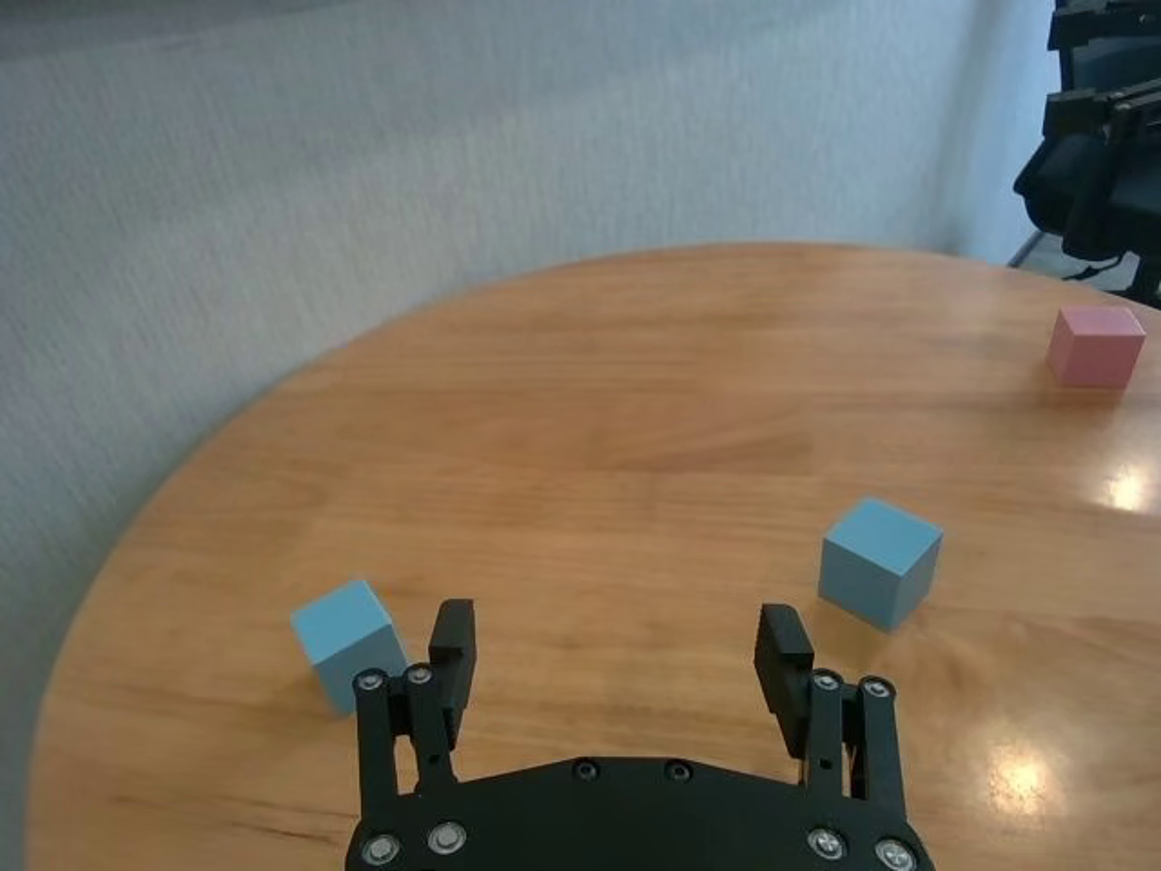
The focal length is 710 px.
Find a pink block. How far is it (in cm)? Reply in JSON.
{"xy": [1096, 343], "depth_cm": 34.5}
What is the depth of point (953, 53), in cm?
127.8
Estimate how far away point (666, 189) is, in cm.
76.4
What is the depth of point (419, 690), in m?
0.142
